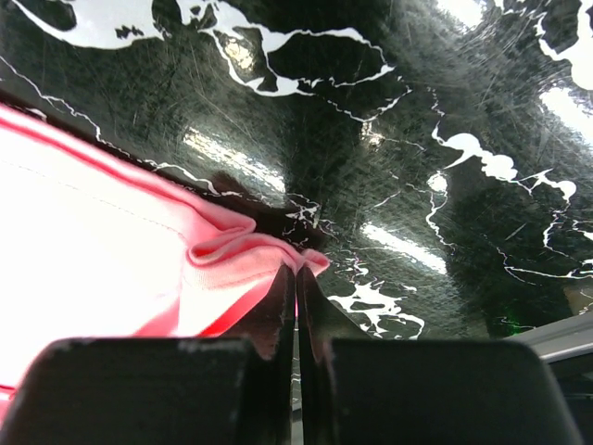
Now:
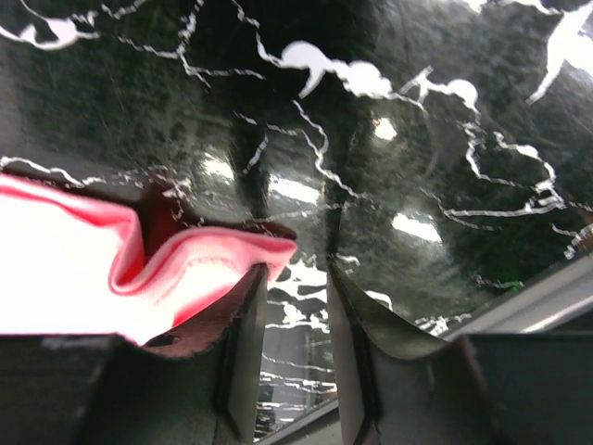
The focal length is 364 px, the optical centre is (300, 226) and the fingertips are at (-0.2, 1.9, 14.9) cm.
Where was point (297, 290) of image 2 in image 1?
[351, 305]
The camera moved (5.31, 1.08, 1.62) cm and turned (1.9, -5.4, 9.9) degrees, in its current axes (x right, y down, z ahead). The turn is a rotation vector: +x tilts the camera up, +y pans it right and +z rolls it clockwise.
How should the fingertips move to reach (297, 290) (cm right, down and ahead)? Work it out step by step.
Match in image 1: (351, 305)
Lens distortion: small
With the camera's turn undone = (351, 305) rotated by (-1.9, 5.4, -9.9) degrees = (401, 306)
Shift in x = 401 - 297 = 104 px
Pixels from centre = 401 - 300 = 101 px
Depth = (focal length · move right - pixels from centre · move ahead) / shift = (364 · 5.31 - 101 · 1.62) / 104 = (1932.84 - 163.62) / 104 = 1769.22 / 104 = 17.0 cm
Right of the camera = (x - centre x) · depth / focal length = (297 - 300) · 17.0 / 364 = -0.1 cm
Down from the camera = (y - centre y) · depth / focal length = (290 - 226) · 17.0 / 364 = 3.0 cm
Offset = (right, down, depth) - fingertips = (-0.1, 3.0, 17.0) - (-0.2, 1.9, 14.9) = (0.1, 1.1, 2.1) cm
Would closing now pinch that exact spot? no
